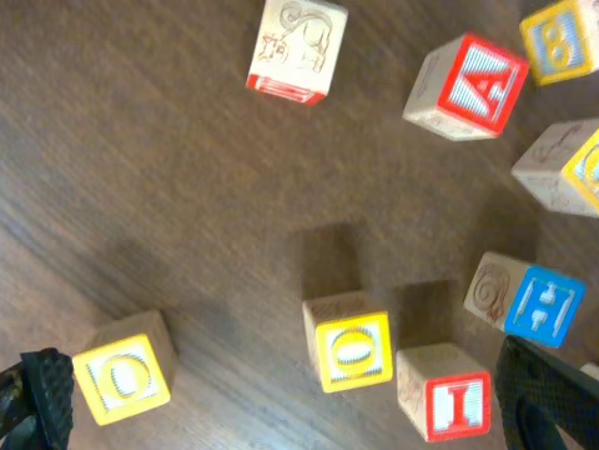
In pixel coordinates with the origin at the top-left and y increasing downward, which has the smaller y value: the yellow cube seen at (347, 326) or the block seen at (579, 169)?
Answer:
The block.
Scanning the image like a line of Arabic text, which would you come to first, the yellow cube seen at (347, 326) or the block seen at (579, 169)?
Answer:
The block.
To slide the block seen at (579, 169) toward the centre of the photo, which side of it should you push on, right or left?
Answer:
Right.
